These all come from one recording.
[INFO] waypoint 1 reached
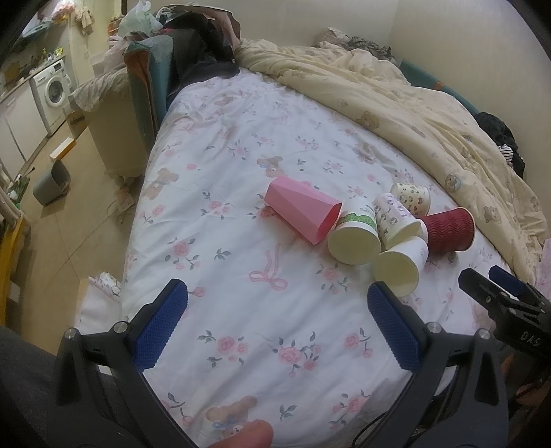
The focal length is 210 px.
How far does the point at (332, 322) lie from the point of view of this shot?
approximately 23.0 centimetres
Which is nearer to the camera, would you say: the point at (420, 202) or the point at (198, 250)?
the point at (198, 250)
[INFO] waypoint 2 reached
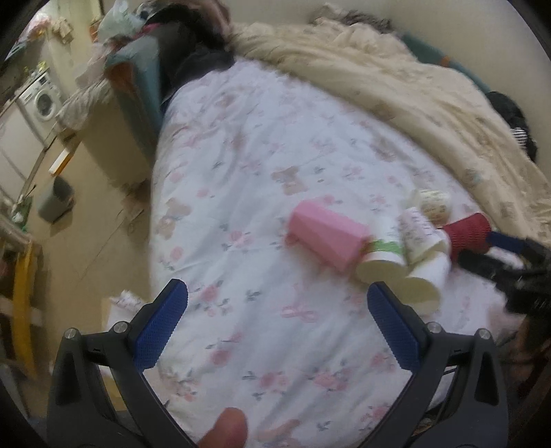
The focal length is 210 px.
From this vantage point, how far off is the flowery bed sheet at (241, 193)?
approximately 32.3 centimetres
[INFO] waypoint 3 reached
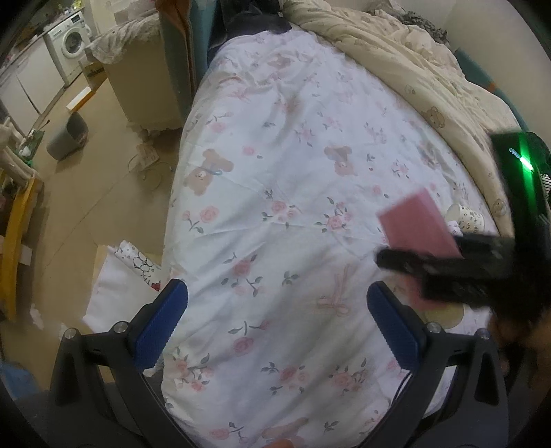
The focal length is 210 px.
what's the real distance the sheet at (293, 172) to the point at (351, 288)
approximately 16.6 centimetres
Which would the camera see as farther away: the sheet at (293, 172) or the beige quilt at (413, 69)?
the beige quilt
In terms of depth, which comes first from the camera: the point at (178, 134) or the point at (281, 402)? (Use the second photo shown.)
the point at (281, 402)
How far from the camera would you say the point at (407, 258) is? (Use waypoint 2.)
approximately 26.9 centimetres
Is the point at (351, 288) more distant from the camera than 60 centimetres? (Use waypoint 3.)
no
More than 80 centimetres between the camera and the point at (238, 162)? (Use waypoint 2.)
no
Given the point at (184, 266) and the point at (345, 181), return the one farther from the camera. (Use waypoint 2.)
the point at (345, 181)
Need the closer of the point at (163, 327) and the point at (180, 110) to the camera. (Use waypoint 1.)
the point at (163, 327)
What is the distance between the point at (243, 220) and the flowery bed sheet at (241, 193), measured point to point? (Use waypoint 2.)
approximately 4.7 centimetres
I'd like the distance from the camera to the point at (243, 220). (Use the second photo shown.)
approximately 30.5 centimetres
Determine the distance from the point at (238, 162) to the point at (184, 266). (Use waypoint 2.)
approximately 19.6 centimetres
